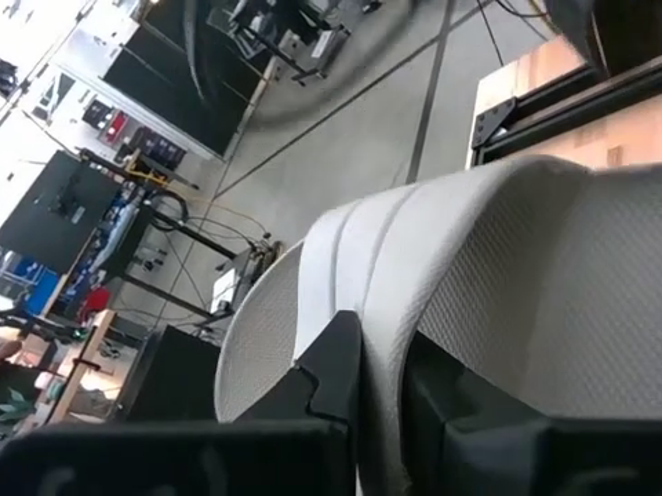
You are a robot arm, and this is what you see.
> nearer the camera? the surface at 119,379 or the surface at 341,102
the surface at 119,379
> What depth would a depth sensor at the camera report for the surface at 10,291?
4.63 metres
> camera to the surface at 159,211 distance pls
3.07 metres
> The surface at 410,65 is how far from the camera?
2.89 metres
